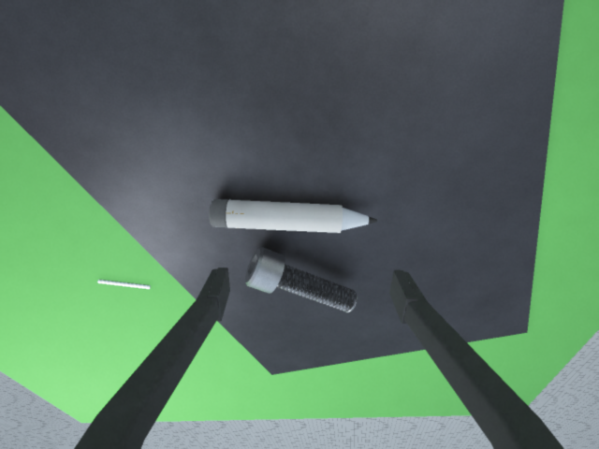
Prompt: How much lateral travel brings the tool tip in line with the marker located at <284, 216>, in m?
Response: 0.015m to the left

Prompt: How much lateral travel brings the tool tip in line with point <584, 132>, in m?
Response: 0.160m to the right

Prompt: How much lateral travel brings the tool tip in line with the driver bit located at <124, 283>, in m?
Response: 0.161m to the left

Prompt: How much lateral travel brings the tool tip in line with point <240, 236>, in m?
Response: 0.051m to the left

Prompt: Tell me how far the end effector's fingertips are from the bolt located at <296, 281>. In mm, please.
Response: 64mm

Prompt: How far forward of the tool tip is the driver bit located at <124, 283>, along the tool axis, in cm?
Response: 8.2cm

